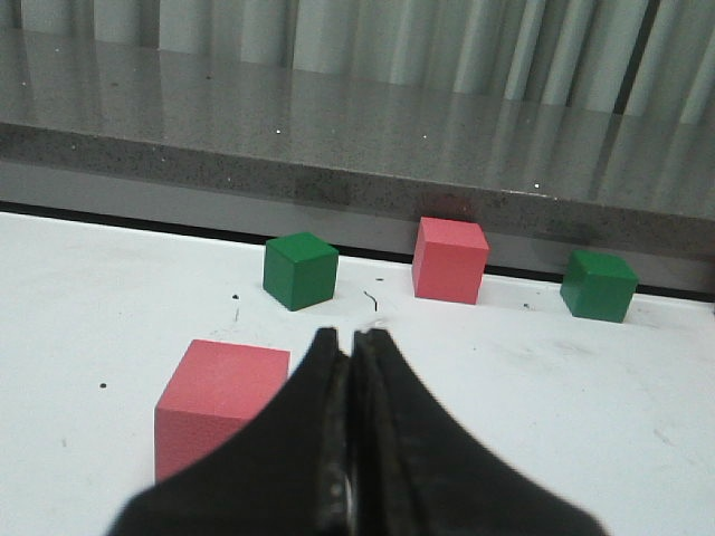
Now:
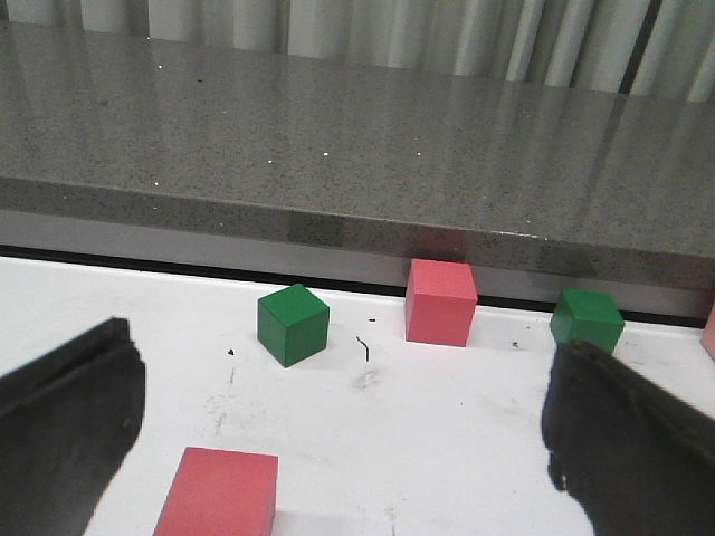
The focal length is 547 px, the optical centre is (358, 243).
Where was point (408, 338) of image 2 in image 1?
[417, 295]
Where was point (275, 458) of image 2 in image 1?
[287, 353]
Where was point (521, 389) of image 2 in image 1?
[535, 340]
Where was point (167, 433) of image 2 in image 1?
[167, 357]
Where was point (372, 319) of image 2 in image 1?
[380, 279]
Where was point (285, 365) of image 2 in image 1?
[292, 309]
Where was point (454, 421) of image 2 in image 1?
[467, 362]
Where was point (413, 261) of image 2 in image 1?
[422, 219]
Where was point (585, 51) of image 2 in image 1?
[580, 74]
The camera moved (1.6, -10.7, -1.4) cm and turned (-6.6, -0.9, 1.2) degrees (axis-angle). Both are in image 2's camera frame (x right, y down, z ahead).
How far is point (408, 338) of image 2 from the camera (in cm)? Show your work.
Same point in image 1: (417, 295)
Lens distortion: small
Corrected for the turn = (417, 295) rotated by (6.6, 0.9, -1.2) degrees = (426, 231)
Shift in y = 231 - 338 = -107 px
Pixels from centre = 231 - 243 = -12 px
Depth = (focal length * move down - pixels from centre * move ahead) / shift = (547 * (-10.7) - (-12) * (-1.4)) / (-107) = (-5852.9 - 16.8) / (-107) = -5869.7 / (-107) = 54.9 cm
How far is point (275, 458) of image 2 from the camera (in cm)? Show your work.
Same point in image 1: (287, 353)
Lens distortion: small
Corrected for the turn = (287, 353) rotated by (6.6, 0.9, -1.2) degrees = (298, 290)
Shift in y = 290 - 458 = -168 px
Pixels from centre = 290 - 243 = 47 px
Depth = (focal length * move down - pixels from centre * move ahead) / shift = (547 * (-10.7) - 47 * (-1.4)) / (-168) = (-5852.9 - (-65.8)) / (-168) = -5787.1 / (-168) = 34.4 cm
